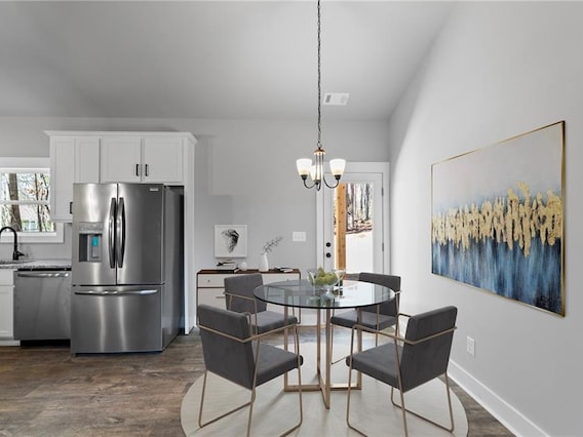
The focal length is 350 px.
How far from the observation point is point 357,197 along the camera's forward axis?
4.65 m

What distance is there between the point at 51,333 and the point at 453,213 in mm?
4144

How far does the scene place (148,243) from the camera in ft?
11.6

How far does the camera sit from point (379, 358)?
2170 mm

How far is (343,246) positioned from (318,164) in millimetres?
2187

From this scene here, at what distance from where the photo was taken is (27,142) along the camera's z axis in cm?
433

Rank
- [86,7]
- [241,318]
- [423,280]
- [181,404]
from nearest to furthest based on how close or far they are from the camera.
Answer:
[241,318], [181,404], [86,7], [423,280]

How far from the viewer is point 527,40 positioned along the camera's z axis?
2165mm

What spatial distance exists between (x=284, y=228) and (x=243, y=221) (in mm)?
546

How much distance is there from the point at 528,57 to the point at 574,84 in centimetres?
45

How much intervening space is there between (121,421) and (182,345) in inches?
57.7

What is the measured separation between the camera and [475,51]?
270 cm

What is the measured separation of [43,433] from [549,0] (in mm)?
4002

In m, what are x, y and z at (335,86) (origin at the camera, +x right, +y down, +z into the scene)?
(0.49, -1.49, 3.94)

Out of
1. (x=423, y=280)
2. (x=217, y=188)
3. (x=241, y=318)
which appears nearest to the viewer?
(x=241, y=318)

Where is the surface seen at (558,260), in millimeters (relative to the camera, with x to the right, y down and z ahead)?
(1444, 224, 1909)

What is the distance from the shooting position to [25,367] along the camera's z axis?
3.19 m

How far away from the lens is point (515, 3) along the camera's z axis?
7.41 feet

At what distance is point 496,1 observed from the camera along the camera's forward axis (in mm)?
2444

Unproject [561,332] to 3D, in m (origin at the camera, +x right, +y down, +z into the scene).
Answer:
(1.46, 0.62, 1.90)

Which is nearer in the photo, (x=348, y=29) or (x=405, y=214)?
(x=348, y=29)

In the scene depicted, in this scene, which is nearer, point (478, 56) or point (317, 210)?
point (478, 56)

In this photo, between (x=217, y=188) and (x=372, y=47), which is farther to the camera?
(x=217, y=188)
